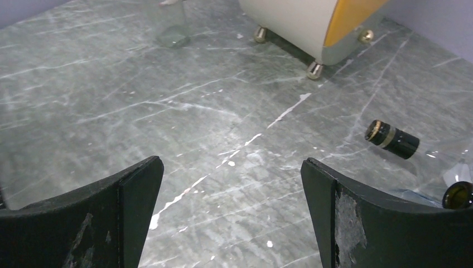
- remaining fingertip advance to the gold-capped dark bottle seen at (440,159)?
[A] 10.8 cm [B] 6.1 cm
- [A] 10.8 cm
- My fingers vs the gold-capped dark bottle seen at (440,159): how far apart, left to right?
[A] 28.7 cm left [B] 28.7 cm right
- [B] 28.7 cm right
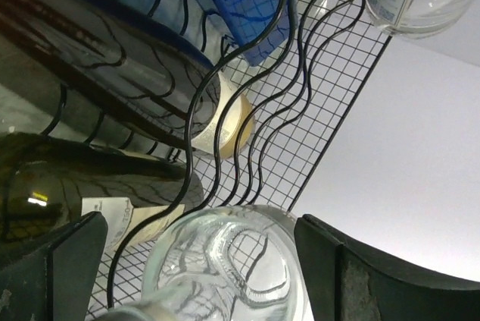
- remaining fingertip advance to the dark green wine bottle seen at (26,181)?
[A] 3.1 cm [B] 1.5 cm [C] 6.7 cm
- [B] 1.5 cm
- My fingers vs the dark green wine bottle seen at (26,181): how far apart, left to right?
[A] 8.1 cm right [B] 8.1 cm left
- [B] 8.1 cm left
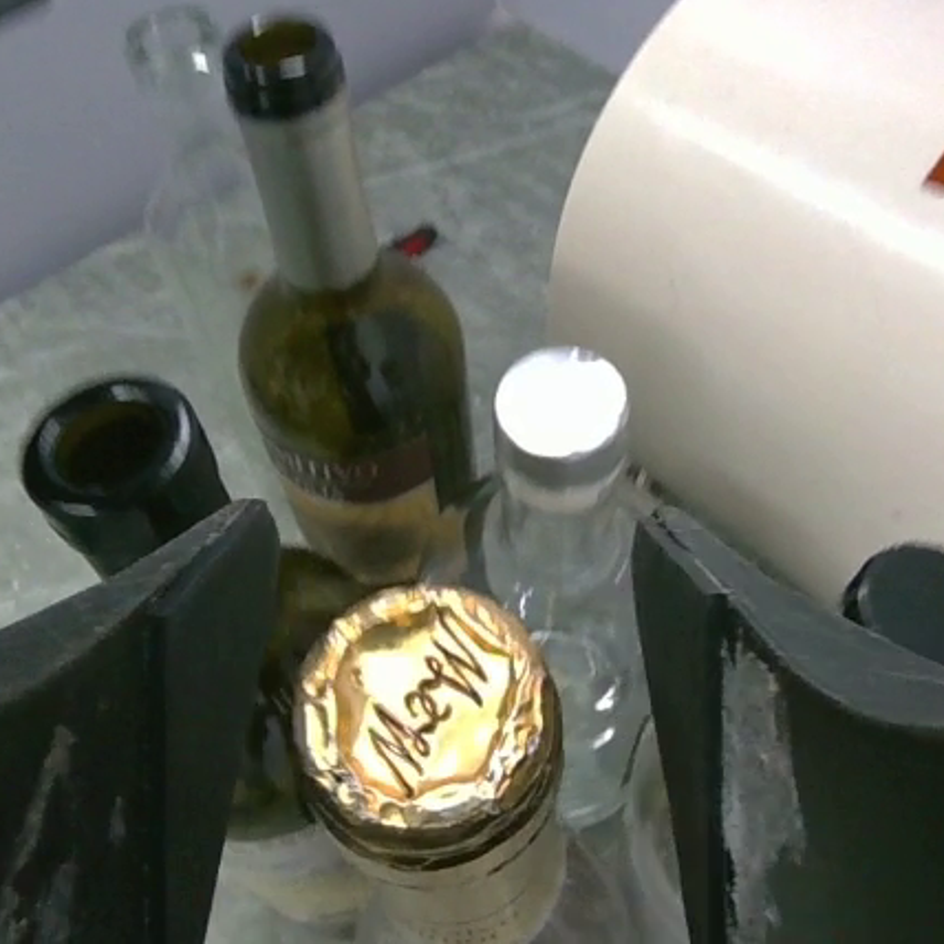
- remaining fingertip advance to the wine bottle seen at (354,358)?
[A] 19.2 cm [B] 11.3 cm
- [B] 11.3 cm
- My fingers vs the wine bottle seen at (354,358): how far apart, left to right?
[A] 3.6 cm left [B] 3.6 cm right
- [A] 3.6 cm left
